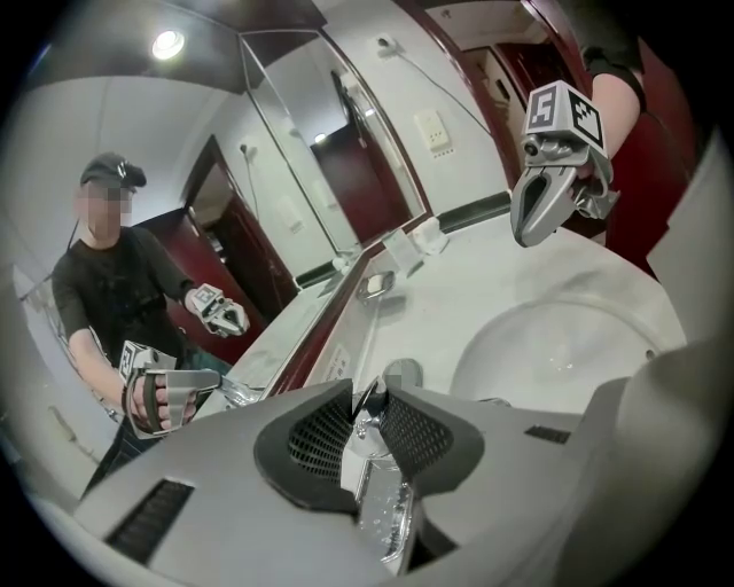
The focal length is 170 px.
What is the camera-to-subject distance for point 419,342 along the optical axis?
295mm

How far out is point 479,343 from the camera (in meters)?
0.237

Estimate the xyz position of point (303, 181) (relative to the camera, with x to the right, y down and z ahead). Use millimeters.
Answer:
(-277, -504, 686)

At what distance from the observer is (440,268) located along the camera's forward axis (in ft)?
1.563

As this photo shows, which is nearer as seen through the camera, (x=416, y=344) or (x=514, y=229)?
(x=514, y=229)

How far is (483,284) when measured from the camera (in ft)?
1.093

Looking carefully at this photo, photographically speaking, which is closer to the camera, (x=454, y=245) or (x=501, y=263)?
(x=501, y=263)

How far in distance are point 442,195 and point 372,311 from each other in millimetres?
556

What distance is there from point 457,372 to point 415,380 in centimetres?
6.0

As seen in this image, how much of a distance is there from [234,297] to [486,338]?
1.691 m

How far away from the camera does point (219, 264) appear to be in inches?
48.72

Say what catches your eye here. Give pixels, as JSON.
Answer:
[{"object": "chrome faucet handle", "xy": [375, 459]}]

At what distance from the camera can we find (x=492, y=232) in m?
0.501

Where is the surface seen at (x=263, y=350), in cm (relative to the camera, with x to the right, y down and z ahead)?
(-36.4, 21.0, 55.5)

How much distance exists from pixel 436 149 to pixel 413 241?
0.383m

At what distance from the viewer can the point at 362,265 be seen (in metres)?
0.460

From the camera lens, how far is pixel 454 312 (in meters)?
0.313

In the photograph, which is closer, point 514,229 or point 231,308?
point 514,229
